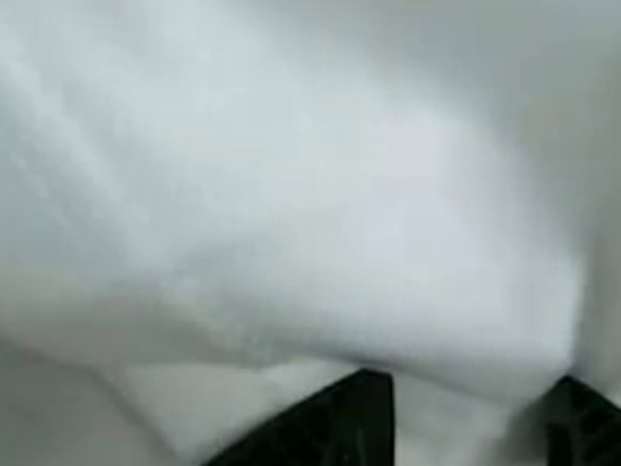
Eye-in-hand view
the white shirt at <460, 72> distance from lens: 6 inches
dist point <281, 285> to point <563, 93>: 2 inches
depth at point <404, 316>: 6 inches
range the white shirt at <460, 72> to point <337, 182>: 1 inch
